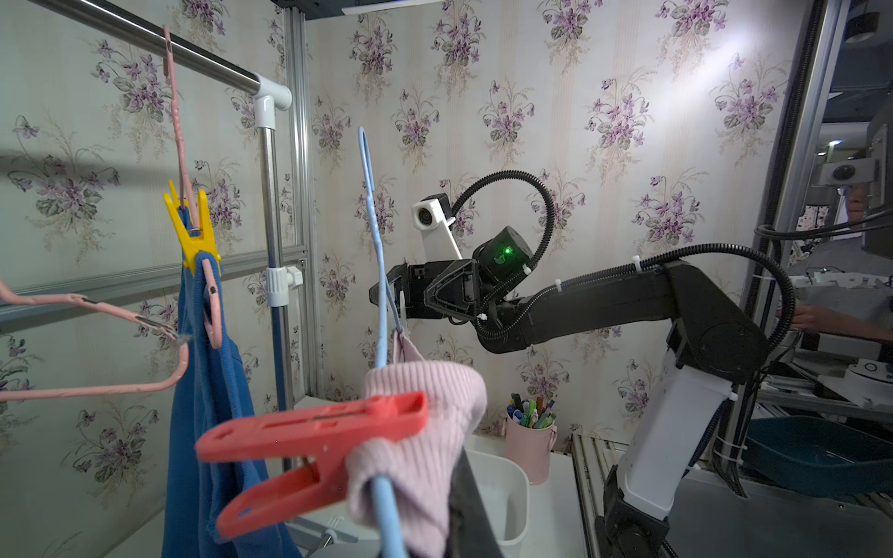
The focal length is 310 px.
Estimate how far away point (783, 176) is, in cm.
55.7
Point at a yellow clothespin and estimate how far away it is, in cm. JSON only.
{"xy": [200, 242], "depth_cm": 20.7}
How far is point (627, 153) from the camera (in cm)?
64.6
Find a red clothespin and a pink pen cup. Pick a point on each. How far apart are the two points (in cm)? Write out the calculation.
Red clothespin: pixel (321, 433), depth ~ 7.3 cm
Pink pen cup: pixel (528, 442), depth ~ 60.7 cm
Difference in the image plane ~ 33.5 cm
Depth difference = 60.7 - 7.3 = 53.4 cm
Distance = sqrt(difference in the image plane**2 + depth difference**2) = sqrt(33.5**2 + 53.4**2) = 63.0 cm
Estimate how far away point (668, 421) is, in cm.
35.9
